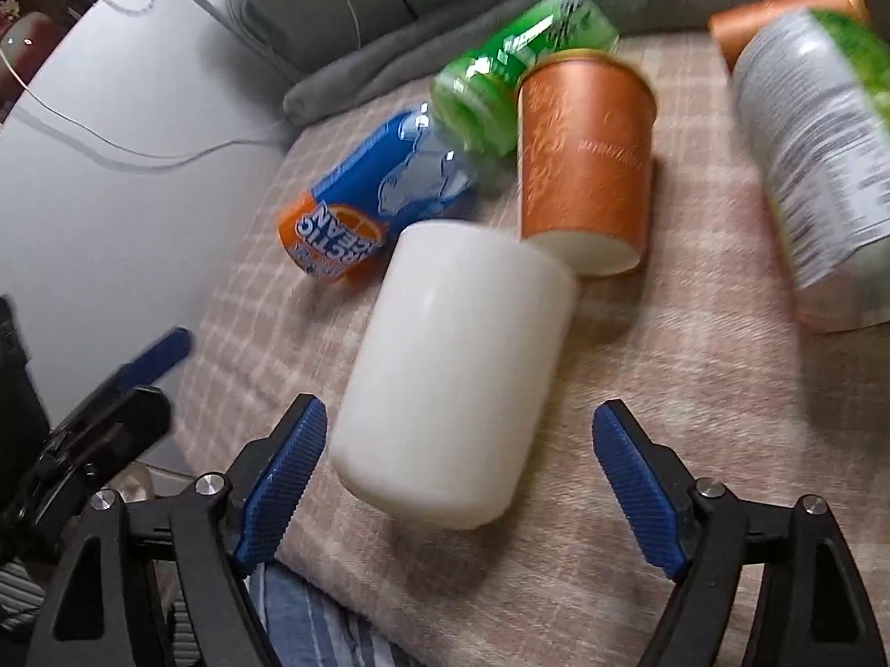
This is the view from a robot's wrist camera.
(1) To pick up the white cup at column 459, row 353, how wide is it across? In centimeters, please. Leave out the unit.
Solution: 6.1
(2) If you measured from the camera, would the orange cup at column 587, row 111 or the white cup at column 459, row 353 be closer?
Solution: white cup
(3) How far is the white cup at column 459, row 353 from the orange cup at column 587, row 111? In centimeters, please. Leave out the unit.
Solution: 10.0
